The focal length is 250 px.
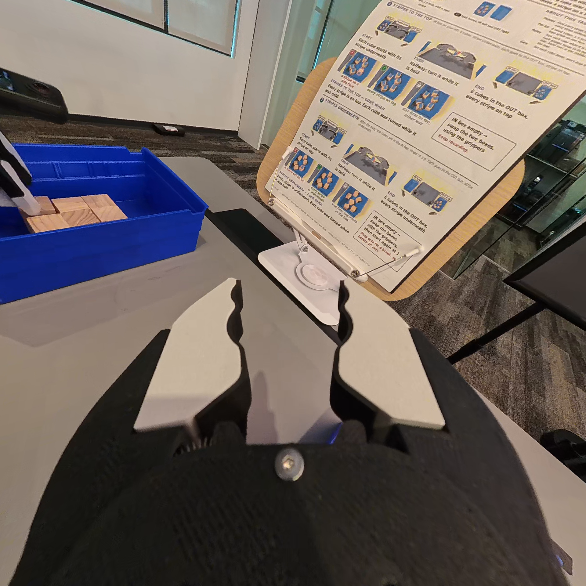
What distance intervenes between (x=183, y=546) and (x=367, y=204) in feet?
1.241

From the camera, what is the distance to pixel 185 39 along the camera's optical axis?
2325 mm

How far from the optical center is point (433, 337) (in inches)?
68.33

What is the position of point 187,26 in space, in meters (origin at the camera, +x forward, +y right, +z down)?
(2.276, -0.979, -2.468)

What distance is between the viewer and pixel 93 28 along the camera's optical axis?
73.87 inches

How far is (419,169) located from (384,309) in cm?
30.2

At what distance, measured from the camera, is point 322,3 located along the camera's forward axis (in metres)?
3.015

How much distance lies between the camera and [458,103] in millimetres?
299

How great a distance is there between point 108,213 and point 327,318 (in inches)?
16.63

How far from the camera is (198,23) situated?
2.319 meters

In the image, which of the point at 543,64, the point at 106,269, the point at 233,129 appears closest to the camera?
the point at 543,64

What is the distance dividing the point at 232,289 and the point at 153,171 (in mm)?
499

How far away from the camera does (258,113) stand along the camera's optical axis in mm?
2996

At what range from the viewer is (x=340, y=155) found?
36.7cm

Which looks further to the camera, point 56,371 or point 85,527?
point 56,371

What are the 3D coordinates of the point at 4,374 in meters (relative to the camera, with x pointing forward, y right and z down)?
(0.261, -0.305, 0.087)

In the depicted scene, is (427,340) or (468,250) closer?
(427,340)

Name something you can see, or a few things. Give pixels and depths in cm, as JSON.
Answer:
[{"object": "bin", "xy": [127, 241], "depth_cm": 35.5}, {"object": "white stand", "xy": [317, 279], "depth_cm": 53.4}, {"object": "cubes", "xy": [79, 211], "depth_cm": 39.1}, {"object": "grey table", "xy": [95, 349], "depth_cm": 30.7}]
